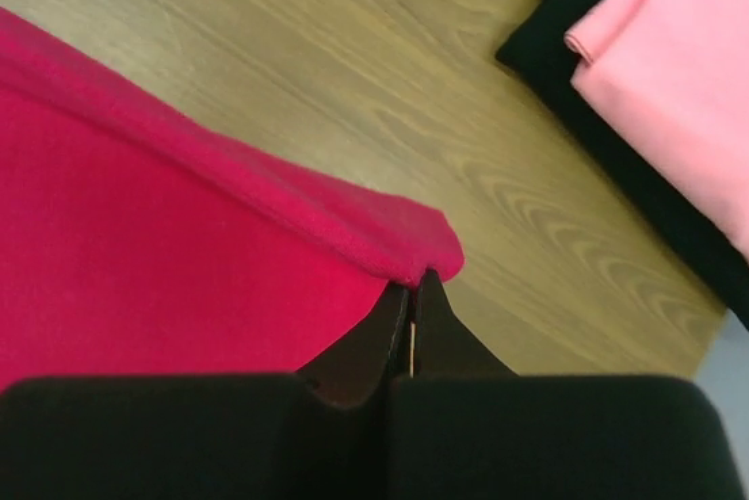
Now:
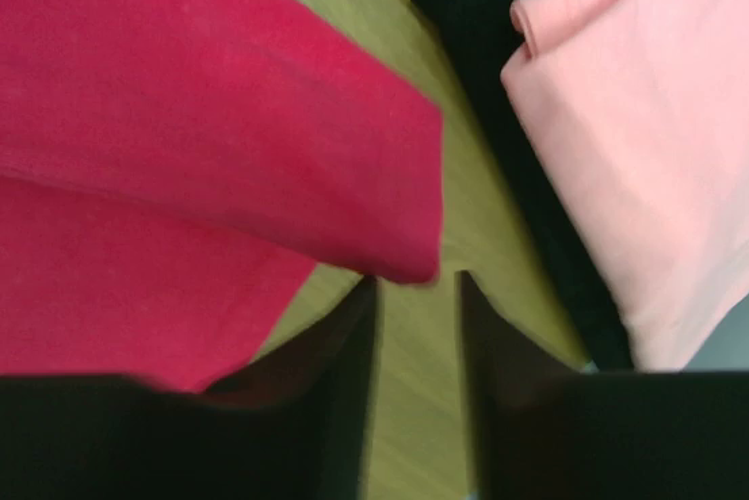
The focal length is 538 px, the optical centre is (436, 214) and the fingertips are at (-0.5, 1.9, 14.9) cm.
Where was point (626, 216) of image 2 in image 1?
[701, 156]
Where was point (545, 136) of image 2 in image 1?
[617, 115]
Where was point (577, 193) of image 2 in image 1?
[655, 148]
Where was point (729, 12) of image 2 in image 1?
out of view
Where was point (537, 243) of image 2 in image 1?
[642, 208]
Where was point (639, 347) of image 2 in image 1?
out of view
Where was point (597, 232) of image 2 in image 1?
[683, 174]
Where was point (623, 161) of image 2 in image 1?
[682, 116]
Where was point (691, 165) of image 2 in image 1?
[740, 105]
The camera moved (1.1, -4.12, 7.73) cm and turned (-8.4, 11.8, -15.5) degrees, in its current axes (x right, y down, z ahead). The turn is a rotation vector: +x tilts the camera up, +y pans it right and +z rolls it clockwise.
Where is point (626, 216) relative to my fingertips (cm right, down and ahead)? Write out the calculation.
Same point in image 1: (701, 156)
Lens distortion: small
With the camera's turn undone = (701, 156) rotated by (8.4, -11.8, 15.5) degrees = (594, 138)
Shift in y = 138 - 216 = -78 px
Pixels from centre = 138 - 214 = -76 px
Depth = (focal length * move down - pixels from centre * move ahead) / shift = (538 * (-4.12) - (-76) * 7.73) / (-78) = (-2216.56 - (-587.48)) / (-78) = -1629.08 / (-78) = 20.9 cm
Right of the camera = (x - centre x) * depth / focal length = (626 - 436) * 20.9 / 538 = 7.4 cm
Down from the camera = (y - centre y) * depth / focal length = (216 - 214) * 20.9 / 538 = 0.1 cm
Offset = (right, down, depth) - fingertips = (7.4, 0.1, 20.9) - (-0.5, 1.9, 14.9) = (7.9, -1.8, 6.0) cm
Between the fingers? no
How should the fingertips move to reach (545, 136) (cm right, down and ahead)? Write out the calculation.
Same point in image 1: (617, 115)
Lens distortion: small
With the camera's turn undone = (617, 115) rotated by (8.4, -11.8, 15.5) degrees = (534, 76)
Shift in y = 76 - 136 = -60 px
Pixels from centre = 76 - 214 = -138 px
Depth = (focal length * move down - pixels from centre * move ahead) / shift = (538 * (-4.12) - (-138) * 7.73) / (-60) = (-2216.56 - (-1066.74)) / (-60) = -1149.82 / (-60) = 19.2 cm
Right of the camera = (x - centre x) * depth / focal length = (545 - 436) * 19.2 / 538 = 3.9 cm
Down from the camera = (y - centre y) * depth / focal length = (136 - 214) * 19.2 / 538 = -2.8 cm
Offset = (right, down, depth) - fingertips = (3.9, -2.8, 19.2) - (-0.5, 1.9, 14.9) = (4.4, -4.7, 4.3) cm
Between the fingers? no
